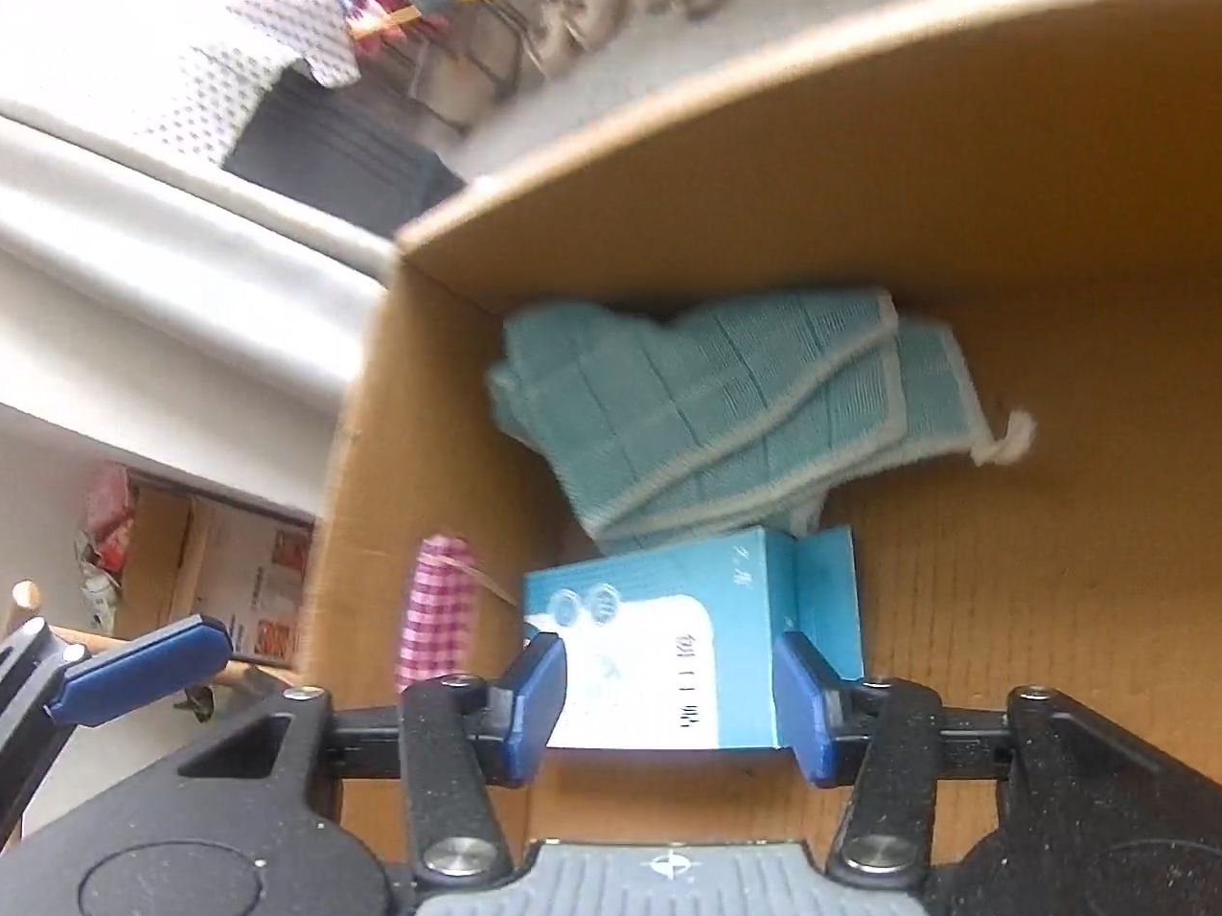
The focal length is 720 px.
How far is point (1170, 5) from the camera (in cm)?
9.8
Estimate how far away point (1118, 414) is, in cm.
18.7
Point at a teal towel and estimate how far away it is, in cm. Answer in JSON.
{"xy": [716, 419], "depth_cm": 24.4}
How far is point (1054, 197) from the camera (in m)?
0.166
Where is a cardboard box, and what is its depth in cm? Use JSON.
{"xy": [1168, 224], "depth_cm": 16.1}
